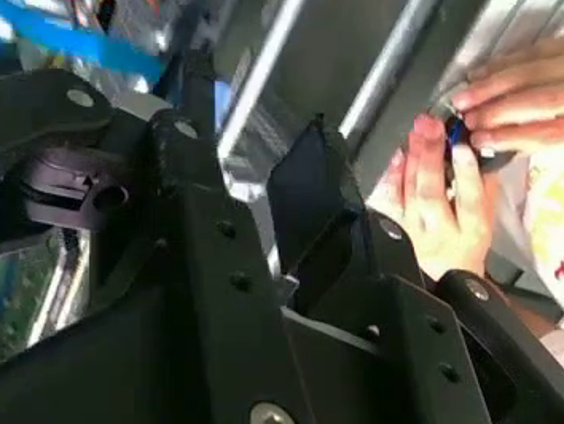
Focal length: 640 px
- Would pixel (480, 420) be farther from the viewpoint than pixel (561, 86)?
- No
- Pixel (239, 236) — depth (millimetres)?
- 89 mm
- Work out how far pixel (359, 249) is from pixel (480, 420). Use millimetres.
- 43 mm
- Which is closest to the camera between pixel (359, 249) and pixel (244, 362)?
- Pixel (244, 362)
- Tell me the distance between the camera and pixel (397, 282). Use millimetres.
- 102 mm
- please estimate depth for pixel (367, 373)
Use millimetres.
- 90 mm
- Distance between pixel (367, 373) and pixel (561, 86) please
Use millimetres.
- 432 mm
